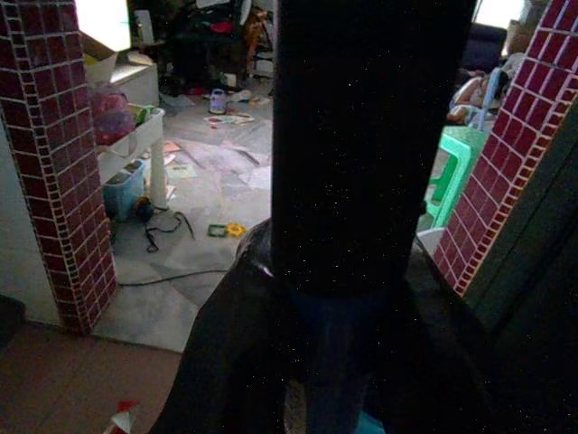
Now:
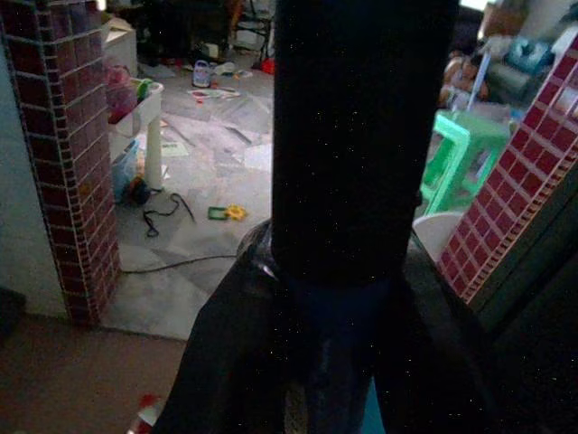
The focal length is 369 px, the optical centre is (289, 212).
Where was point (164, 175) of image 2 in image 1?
[171, 195]
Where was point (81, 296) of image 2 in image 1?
[71, 303]
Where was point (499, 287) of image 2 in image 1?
[478, 299]
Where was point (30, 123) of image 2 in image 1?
[15, 142]
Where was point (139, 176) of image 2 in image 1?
[146, 196]
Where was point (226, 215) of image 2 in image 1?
[225, 232]
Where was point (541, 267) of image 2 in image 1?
[517, 277]
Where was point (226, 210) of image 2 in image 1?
[226, 227]
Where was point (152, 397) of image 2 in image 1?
[130, 403]
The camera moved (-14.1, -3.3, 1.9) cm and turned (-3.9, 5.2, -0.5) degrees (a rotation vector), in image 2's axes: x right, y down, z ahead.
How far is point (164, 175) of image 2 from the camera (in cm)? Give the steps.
Same point in image 1: (171, 195)
Lens distortion: small
Without the rotation = (171, 195) rotated by (3.9, -5.2, 0.5) degrees = (132, 167)
Parallax in x = 132 − 164 = -32 px
Pixels from centre = 132 − 289 = -157 px
Depth = (focal length × move right − pixels from centre × move ahead) / parallax = (369 × (-14.1) − (-157) × 1.9) / (-32) = (-5202.9 − (-298.3)) / (-32) = -4904.6 / (-32) = 153.3 cm
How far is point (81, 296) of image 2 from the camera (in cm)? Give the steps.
Same point in image 1: (71, 303)
Lens distortion: small
Without the rotation = (71, 303) rotated by (3.9, -5.2, 0.5) degrees = (26, 279)
Parallax in x = 26 − 81 = -55 px
Pixels from centre = 26 − 289 = -263 px
Depth = (focal length × move right − pixels from centre × move ahead) / parallax = (369 × (-14.1) − (-263) × 1.9) / (-55) = (-5202.9 − (-499.7)) / (-55) = -4703.2 / (-55) = 85.5 cm
